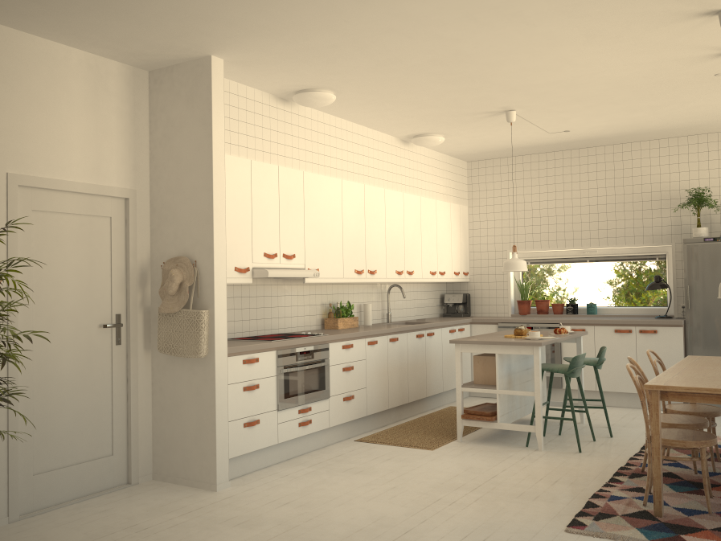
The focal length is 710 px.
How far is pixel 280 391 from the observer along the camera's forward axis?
5336mm

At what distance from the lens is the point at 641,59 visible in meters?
5.08

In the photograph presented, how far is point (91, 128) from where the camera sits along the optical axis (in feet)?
15.2

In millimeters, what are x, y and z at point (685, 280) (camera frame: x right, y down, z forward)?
(3295, 97, 7315)

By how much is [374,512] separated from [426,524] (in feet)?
1.18

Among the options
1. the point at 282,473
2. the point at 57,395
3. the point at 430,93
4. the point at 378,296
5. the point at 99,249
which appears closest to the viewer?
the point at 57,395

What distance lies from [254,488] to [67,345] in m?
1.53

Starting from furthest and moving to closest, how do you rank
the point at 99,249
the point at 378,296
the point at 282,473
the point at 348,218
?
the point at 378,296 > the point at 348,218 > the point at 282,473 > the point at 99,249

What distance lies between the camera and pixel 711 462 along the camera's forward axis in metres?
4.96

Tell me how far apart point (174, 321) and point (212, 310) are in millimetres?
299

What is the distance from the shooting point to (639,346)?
24.6 ft

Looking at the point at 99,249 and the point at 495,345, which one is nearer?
the point at 99,249

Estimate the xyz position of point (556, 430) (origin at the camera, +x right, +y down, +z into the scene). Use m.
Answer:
(1.77, 1.45, 6.50)

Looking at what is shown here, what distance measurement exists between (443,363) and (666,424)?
3355 millimetres

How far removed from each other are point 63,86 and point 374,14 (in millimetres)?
2014

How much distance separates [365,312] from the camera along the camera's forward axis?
735 cm

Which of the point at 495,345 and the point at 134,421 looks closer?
the point at 134,421

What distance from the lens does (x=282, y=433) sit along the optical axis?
537 centimetres

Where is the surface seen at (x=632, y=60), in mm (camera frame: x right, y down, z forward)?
(1929, -1491, 5099)

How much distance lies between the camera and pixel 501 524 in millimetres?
3972

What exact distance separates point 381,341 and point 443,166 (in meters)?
2.76

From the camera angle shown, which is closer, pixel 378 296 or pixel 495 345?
pixel 495 345

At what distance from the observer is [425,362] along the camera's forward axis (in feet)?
24.4
